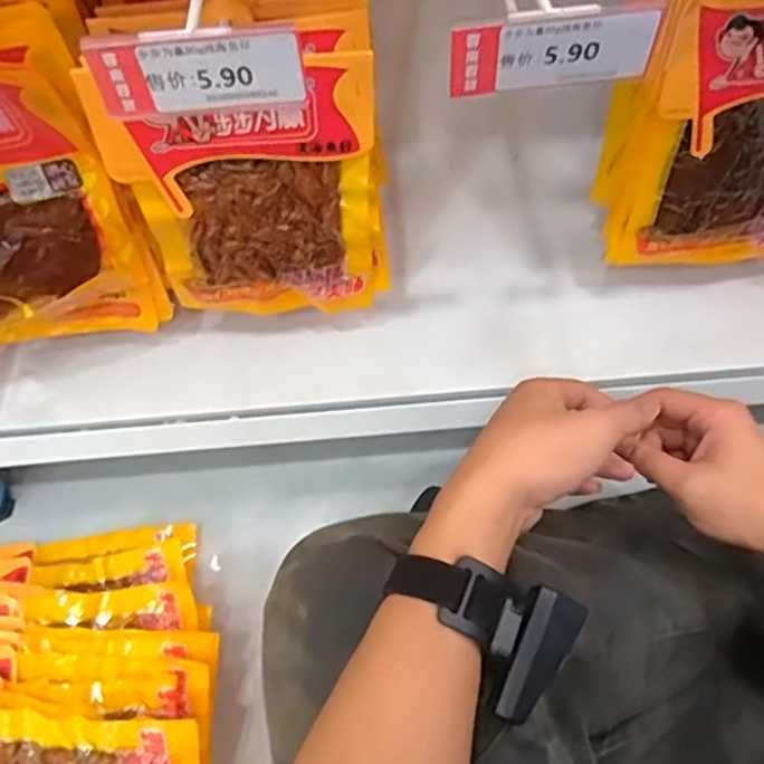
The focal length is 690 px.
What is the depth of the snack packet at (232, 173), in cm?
50.3
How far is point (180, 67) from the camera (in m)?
0.329
